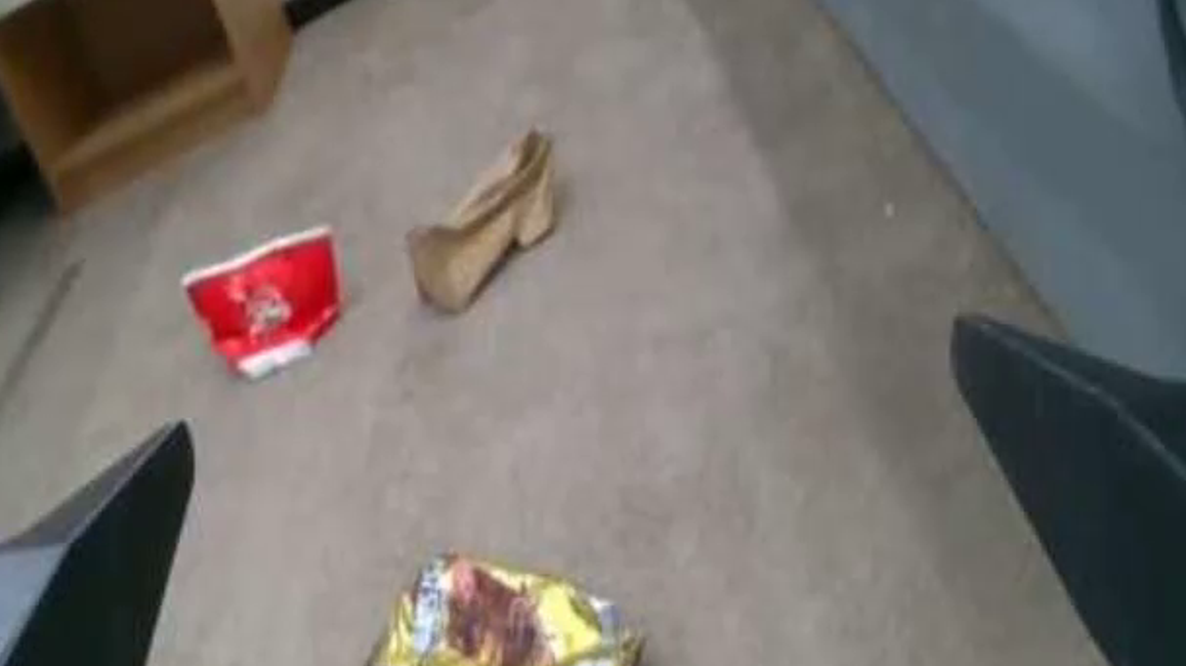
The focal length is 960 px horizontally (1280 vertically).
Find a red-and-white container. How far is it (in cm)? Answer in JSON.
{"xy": [264, 301], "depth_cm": 99.9}
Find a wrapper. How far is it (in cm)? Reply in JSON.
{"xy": [479, 624], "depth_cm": 63.0}
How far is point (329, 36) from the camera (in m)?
1.749
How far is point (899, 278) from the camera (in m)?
0.725
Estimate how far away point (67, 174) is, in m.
1.626
